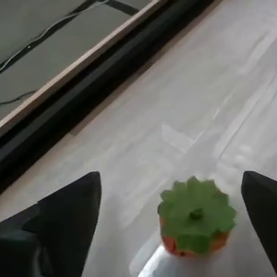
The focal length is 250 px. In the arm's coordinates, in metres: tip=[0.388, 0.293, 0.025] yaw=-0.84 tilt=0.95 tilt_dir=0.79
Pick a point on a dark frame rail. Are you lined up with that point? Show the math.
Dark frame rail: pixel (54, 132)
Going straight down, the gripper lands at: (171, 184)
Gap right in the picture ≈ -0.069 m
Gap up in the picture ≈ 0.044 m
Picture right, in the arm's axes = (cos(yaw), sin(yaw)) = (cos(-0.84), sin(-0.84)) = (0.667, -0.745)
Picture up, in the arm's axes = (-sin(yaw), cos(yaw)) = (0.745, 0.667)
Move = gap right × picture right + gap up × picture up = -0.069 × (0.667, -0.745) + 0.044 × (0.745, 0.667) = (-0.013, 0.081) m
New position = tip + move = (0.388, 0.293) + (-0.013, 0.081) = (0.375, 0.374) m
Distance to move = √((-0.013)² + 0.081²) = 0.082 m
Lined up (within 0.02 m)? 0.082 ≥ 0.02, so no
